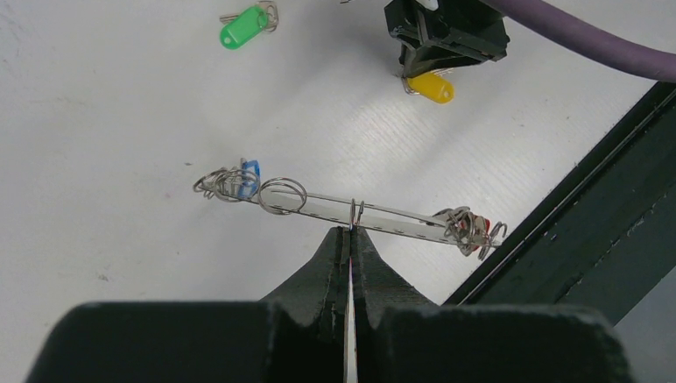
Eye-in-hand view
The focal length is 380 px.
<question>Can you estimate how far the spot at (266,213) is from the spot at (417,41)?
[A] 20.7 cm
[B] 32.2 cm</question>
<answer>[A] 20.7 cm</answer>
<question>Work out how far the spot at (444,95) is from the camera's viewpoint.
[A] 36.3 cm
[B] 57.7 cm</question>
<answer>[A] 36.3 cm</answer>
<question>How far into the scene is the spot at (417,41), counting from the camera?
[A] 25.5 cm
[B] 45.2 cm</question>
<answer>[A] 25.5 cm</answer>
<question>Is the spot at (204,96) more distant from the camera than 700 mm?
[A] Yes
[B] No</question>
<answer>[B] No</answer>
